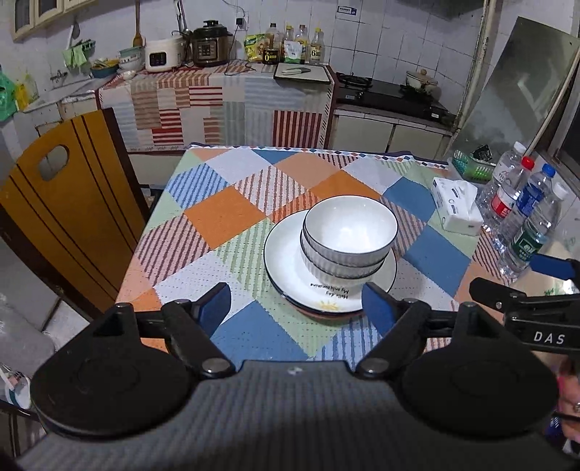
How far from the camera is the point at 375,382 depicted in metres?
0.05

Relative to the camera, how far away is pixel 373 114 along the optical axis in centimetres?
133.9

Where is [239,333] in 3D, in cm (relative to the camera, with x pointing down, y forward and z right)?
(15.5, 35.0, -7.5)

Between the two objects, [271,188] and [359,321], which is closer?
[359,321]

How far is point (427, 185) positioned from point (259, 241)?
45.2cm

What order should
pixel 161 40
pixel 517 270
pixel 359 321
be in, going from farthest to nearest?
pixel 161 40
pixel 517 270
pixel 359 321

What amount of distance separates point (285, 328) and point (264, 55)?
5.014 ft

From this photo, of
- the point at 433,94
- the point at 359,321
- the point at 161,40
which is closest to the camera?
the point at 359,321

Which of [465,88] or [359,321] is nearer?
[359,321]

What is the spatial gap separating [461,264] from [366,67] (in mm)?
1527

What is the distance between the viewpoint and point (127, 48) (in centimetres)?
130.2

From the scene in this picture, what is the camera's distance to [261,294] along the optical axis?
15.72 inches

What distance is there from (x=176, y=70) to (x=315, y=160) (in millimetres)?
1204

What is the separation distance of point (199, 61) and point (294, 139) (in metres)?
0.74

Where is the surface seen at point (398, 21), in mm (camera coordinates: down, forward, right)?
(-1274, 1273, 666)

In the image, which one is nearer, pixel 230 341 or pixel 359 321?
pixel 230 341

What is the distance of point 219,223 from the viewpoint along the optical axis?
0.50m

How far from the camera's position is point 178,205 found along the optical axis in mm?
523

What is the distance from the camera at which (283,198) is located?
1.834ft

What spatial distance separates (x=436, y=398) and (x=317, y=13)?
1.79 m

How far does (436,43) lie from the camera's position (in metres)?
1.34

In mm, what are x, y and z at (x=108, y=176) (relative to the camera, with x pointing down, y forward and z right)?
(-113, 555, -463)

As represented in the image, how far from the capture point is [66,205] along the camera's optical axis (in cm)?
43.4
